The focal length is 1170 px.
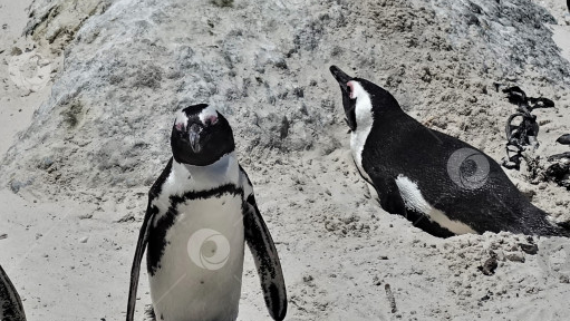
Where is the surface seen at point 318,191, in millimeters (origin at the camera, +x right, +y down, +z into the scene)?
(176, 161, 6161)

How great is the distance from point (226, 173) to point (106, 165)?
5.38 feet

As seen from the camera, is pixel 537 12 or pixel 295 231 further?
pixel 537 12

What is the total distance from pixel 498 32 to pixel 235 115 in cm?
227

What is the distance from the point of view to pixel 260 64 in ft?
21.8

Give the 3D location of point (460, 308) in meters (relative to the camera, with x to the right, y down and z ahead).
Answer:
(0.78, 0.66, 5.24)

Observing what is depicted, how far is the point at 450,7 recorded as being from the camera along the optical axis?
7585 millimetres

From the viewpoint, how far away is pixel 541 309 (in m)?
5.22

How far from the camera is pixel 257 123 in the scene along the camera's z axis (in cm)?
639

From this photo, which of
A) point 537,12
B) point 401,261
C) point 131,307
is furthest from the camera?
point 537,12

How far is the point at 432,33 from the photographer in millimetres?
7259

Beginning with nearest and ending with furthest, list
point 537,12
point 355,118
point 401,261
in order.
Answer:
point 401,261, point 355,118, point 537,12

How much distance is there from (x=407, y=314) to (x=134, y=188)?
1.67 metres

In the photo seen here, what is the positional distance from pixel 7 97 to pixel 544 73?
11.2 ft

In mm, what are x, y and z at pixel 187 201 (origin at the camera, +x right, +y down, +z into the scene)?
(-382, 160, 4603)

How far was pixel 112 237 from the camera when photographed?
5.70m

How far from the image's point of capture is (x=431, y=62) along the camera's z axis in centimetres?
715

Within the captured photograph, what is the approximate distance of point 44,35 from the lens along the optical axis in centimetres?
728

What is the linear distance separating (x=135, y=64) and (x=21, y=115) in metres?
0.81

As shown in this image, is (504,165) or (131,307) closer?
(131,307)

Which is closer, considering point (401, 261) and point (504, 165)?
point (401, 261)

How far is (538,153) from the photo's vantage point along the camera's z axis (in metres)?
6.85

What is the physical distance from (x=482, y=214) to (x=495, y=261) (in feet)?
1.47
